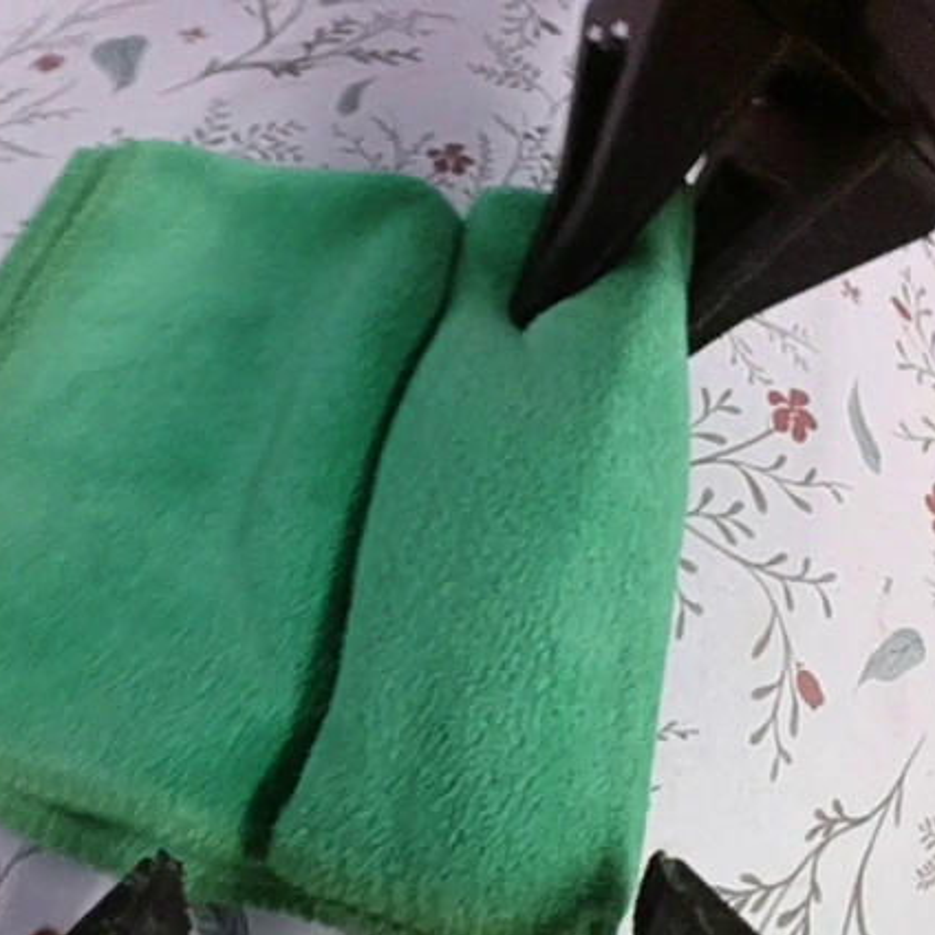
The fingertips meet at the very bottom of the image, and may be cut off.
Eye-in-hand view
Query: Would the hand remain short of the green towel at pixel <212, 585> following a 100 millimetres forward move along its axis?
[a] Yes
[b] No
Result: b
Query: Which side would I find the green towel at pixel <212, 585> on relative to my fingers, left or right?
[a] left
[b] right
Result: a
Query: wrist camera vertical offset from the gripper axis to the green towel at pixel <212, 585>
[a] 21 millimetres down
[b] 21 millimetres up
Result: b
